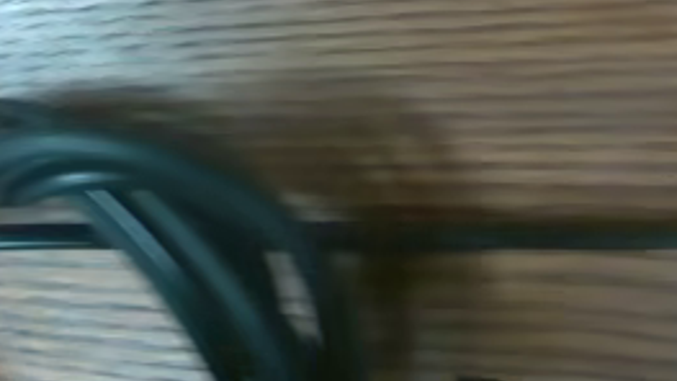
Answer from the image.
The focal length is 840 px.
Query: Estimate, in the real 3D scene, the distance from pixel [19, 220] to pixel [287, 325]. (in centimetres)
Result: It comes to 4.9 cm.
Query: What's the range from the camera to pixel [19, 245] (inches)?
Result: Maybe 4.9 in.
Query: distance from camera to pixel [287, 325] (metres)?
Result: Its depth is about 0.107 m.
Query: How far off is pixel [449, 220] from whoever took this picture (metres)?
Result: 0.110 m, roughly.
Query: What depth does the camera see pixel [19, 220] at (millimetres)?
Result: The camera is 127 mm from pixel [19, 220].
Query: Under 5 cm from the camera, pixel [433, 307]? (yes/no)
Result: No.
